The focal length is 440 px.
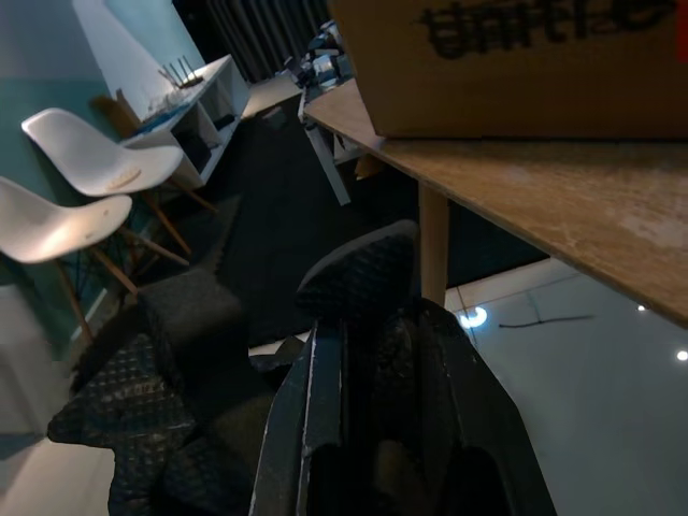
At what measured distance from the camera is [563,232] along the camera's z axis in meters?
0.247

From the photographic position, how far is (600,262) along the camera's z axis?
8.69 inches

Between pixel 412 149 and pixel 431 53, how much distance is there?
3.30 inches

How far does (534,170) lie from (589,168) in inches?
1.31

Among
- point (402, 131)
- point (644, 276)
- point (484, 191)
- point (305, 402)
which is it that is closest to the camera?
point (305, 402)

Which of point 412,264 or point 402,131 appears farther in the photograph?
point 402,131

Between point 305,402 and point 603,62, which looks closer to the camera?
point 305,402

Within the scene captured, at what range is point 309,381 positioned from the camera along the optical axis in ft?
0.249

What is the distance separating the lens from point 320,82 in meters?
1.434

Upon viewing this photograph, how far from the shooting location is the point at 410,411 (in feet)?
0.280

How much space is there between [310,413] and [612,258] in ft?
0.676

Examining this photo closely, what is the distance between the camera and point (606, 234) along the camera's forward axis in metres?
0.234

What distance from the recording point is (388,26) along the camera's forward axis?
1.137 feet

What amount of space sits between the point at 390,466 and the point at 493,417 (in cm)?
2.1

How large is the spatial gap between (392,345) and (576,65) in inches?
10.50

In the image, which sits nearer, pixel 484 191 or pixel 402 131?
pixel 484 191

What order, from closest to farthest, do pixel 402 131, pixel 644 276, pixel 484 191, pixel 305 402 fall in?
pixel 305 402 → pixel 644 276 → pixel 484 191 → pixel 402 131

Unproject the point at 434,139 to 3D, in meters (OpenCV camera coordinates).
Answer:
(0.080, -0.102, 0.393)

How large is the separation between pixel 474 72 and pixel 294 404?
0.319 metres

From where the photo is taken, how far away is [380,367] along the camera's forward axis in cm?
9.0

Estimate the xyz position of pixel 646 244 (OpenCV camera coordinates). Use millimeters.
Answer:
(151, -4, 218)

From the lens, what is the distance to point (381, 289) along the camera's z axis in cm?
9.3

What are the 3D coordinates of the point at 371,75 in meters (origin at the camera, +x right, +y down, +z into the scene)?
(0.023, -0.161, 0.396)
